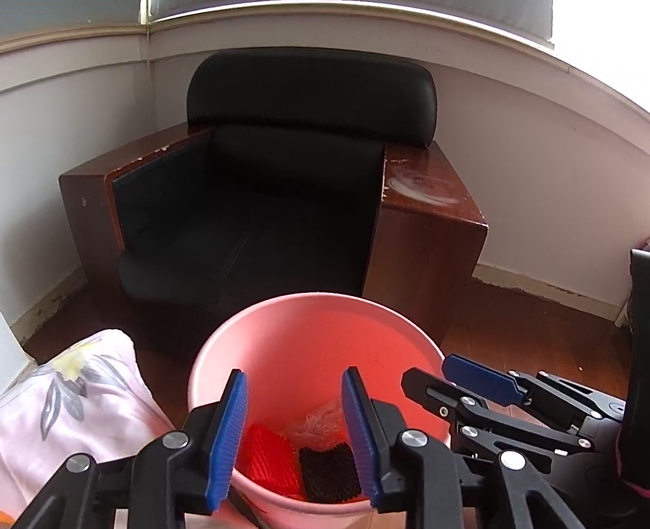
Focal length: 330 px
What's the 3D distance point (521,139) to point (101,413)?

~132.9 cm.

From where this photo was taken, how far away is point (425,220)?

~49.1 cm.

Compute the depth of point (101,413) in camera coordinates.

~22.3 cm.

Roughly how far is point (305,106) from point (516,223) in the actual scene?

~90.8 cm.

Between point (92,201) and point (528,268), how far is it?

~155.9 cm.

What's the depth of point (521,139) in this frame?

~99.3 cm.

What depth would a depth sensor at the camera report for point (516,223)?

~117.4 cm.

